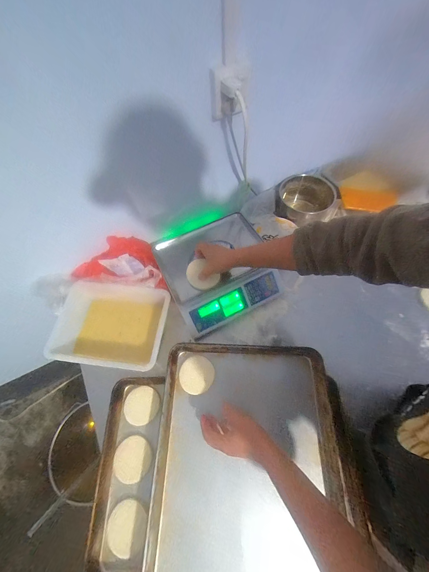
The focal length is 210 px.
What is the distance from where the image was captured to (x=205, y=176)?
68.2 cm

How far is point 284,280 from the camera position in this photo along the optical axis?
72.6cm

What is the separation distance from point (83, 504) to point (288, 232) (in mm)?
1335

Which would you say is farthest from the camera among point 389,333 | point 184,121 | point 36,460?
point 36,460

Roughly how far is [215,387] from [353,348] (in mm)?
434

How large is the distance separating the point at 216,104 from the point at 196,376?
66.5cm

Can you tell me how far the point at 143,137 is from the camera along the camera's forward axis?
0.590m

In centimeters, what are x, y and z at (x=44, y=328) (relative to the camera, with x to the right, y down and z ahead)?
(-105.7, 26.2, 133.3)

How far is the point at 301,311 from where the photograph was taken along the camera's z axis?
28.00 inches

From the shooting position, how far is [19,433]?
4.155 ft

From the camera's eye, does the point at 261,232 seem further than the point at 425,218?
Yes

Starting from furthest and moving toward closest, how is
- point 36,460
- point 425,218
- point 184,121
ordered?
point 36,460, point 184,121, point 425,218

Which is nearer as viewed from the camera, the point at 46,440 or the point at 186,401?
the point at 186,401

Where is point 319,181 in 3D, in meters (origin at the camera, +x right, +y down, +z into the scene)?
(0.401, -0.398, 0.817)

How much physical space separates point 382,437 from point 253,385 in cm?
27.4

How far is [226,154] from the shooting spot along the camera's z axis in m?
0.615

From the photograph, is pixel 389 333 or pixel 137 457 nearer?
pixel 137 457

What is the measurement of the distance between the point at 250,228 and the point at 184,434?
626mm

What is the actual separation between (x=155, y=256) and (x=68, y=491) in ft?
3.299

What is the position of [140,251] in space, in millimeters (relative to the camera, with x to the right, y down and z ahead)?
(-230, -107, 663)

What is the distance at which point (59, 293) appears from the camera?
0.666 metres

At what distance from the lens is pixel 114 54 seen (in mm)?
462

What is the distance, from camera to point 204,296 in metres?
0.638
